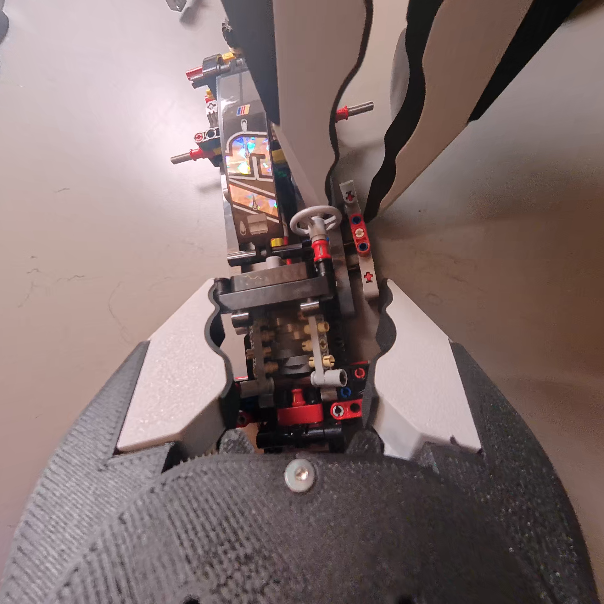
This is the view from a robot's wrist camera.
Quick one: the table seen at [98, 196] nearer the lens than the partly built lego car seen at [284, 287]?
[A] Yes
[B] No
B
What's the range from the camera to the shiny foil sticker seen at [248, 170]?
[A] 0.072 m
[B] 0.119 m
B
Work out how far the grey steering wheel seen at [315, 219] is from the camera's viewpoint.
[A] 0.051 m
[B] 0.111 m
B
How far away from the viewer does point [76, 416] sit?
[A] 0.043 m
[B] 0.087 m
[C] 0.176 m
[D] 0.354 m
C
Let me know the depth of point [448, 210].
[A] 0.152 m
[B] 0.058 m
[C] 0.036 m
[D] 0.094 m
A
